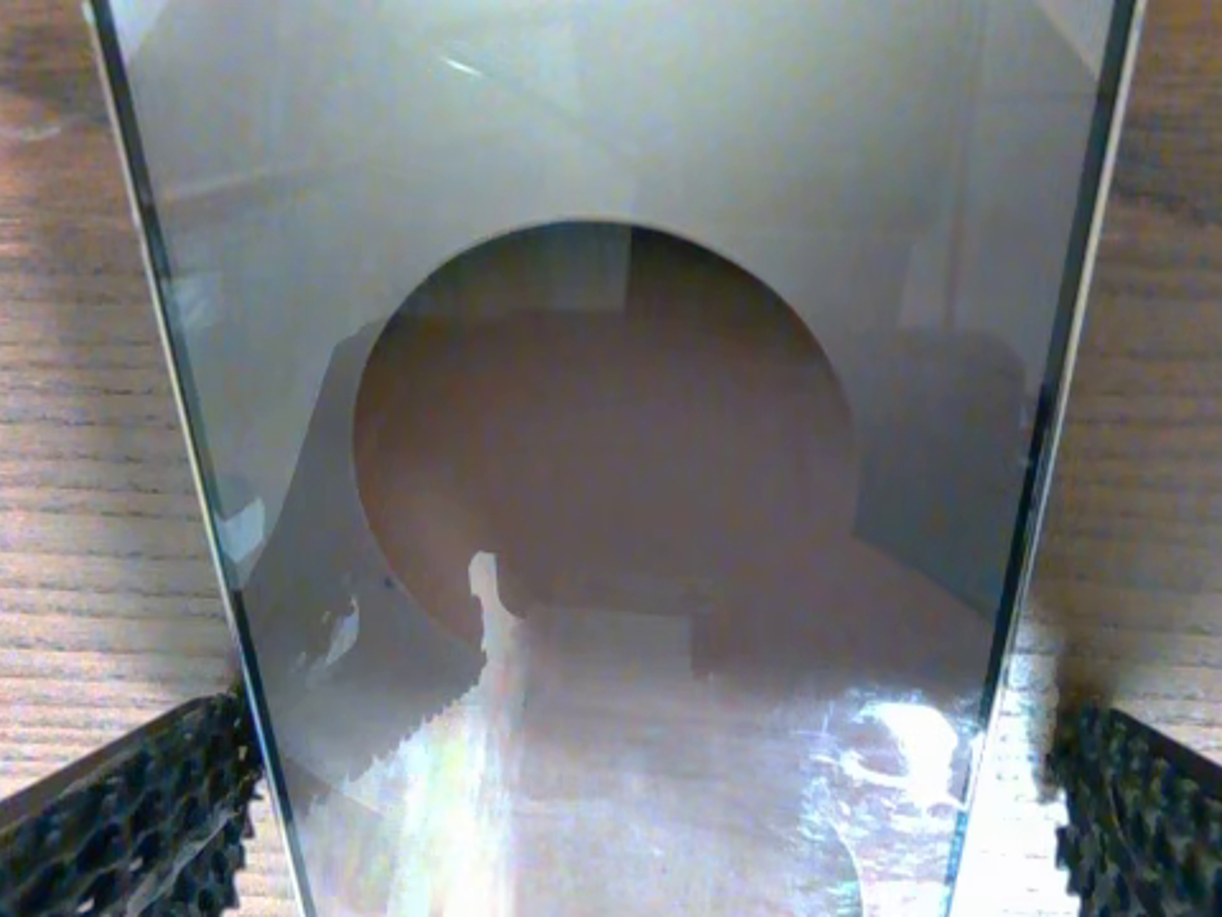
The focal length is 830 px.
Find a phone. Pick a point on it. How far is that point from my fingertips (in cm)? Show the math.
Where the fingertips would meet: at (670, 752), depth ≈ 9.5 cm
Phone: at (617, 268), depth ≈ 6.6 cm
Ahead = object depth − fingertip depth = 6.6 − 9.5 = -2.9 cm
Right of the fingertips ≈ -0.4 cm
Down from the fingertips ≈ -4.9 cm
Straight-line distance = √(ahead² + right² + down²) = √((-2.9)² + (-0.4)² + (-4.9)²) = 5.7 cm
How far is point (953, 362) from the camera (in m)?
0.07
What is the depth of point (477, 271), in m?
0.07
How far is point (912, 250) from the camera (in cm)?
6.4
